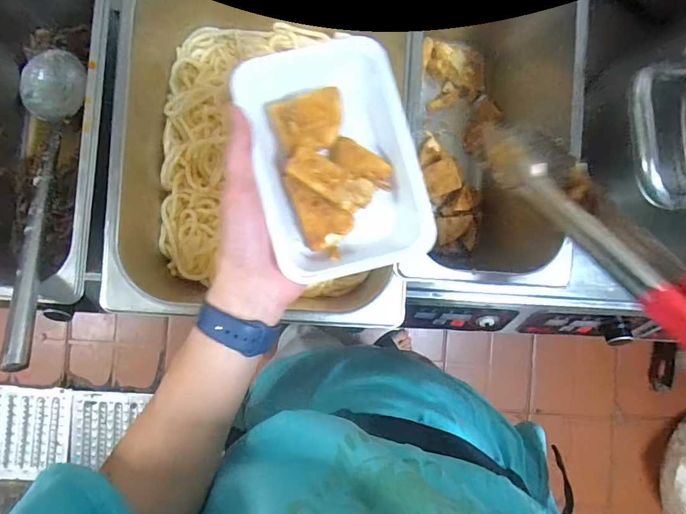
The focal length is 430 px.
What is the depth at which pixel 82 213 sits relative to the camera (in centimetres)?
36.0

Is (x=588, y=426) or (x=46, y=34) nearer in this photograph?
(x=46, y=34)

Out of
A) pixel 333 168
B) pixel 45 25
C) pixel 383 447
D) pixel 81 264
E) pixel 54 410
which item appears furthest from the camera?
pixel 54 410

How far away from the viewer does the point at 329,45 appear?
1.036 feet

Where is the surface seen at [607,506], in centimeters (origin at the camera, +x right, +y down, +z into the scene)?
(87.8, 83.0, 142.7)

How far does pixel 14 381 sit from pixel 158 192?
1.361 m

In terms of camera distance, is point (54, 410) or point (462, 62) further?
point (54, 410)

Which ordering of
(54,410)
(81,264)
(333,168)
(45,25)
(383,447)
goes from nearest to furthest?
(383,447) < (333,168) < (81,264) < (45,25) < (54,410)

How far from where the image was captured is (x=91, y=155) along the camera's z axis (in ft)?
1.191

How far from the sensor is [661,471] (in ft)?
4.468

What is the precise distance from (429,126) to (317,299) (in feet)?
0.880

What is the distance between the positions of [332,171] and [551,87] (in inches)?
12.15

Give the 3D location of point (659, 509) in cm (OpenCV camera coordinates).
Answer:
(101.9, 81.3, 138.6)

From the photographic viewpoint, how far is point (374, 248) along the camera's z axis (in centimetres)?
32.1

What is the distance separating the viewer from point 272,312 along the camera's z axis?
0.312m

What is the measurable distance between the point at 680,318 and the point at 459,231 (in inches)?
11.28

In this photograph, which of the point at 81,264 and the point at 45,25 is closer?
the point at 81,264

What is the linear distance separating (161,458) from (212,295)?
115 mm

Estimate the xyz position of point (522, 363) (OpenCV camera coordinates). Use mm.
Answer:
(589, 349, 1404)

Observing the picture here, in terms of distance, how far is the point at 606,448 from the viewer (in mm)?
1403

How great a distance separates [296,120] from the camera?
317 mm

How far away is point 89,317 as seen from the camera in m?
1.370

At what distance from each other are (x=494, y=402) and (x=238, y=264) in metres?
1.347
